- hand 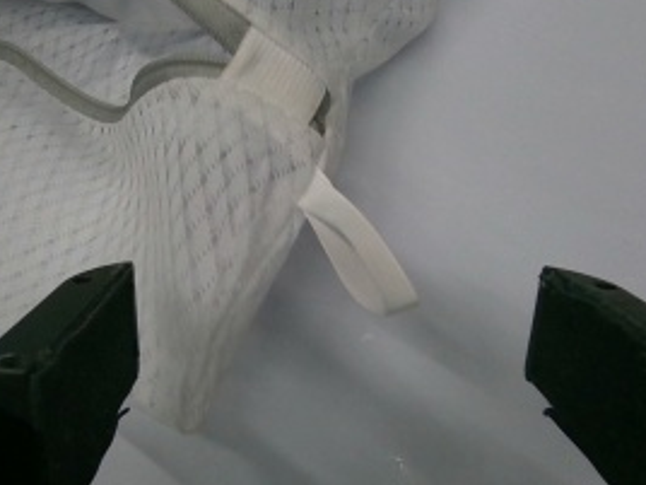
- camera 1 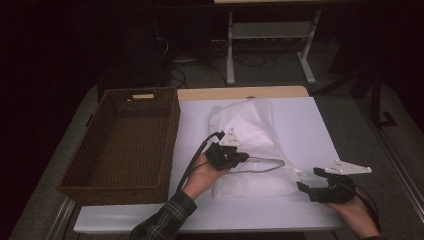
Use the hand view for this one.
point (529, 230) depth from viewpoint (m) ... 0.155
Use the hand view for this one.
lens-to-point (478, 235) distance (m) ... 0.154
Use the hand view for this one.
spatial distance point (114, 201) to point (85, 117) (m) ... 0.041
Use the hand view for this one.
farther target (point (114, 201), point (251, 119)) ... point (114, 201)
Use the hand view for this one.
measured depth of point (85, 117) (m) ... 0.178
